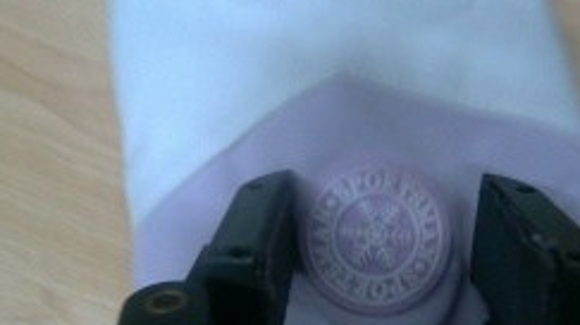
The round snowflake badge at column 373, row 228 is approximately 3 cm in width.
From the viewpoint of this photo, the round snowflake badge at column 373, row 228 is 10 cm away.
